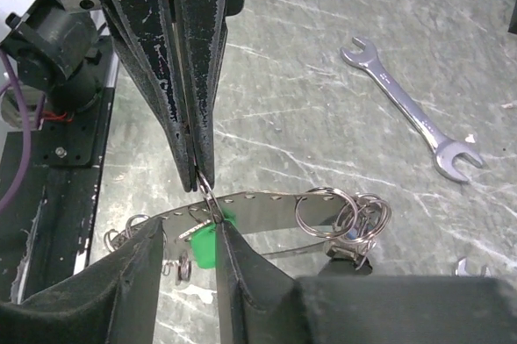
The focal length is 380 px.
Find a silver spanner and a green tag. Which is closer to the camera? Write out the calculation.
Silver spanner: pixel (449, 148), depth ≈ 43.1 cm
Green tag: pixel (204, 236), depth ≈ 16.8 cm
Compare the depths: 16.8 < 43.1
Closer: green tag
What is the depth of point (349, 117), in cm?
46.4
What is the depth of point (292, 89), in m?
0.485
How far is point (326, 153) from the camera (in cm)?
44.6
